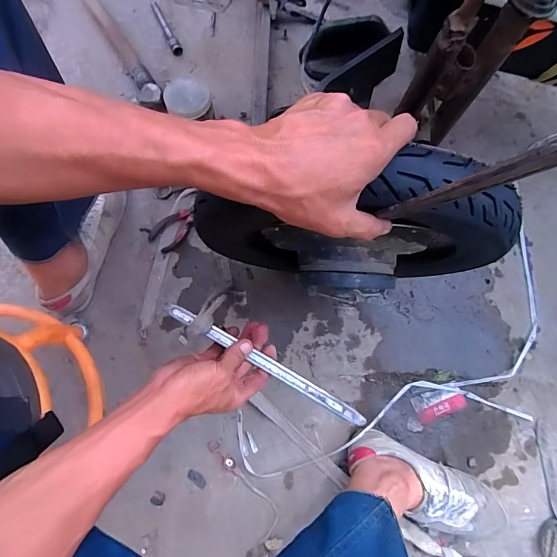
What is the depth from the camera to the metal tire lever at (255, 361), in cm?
49.3
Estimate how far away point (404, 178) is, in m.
0.41
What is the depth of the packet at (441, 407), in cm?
71.5
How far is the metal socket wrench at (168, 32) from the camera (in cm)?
82.0
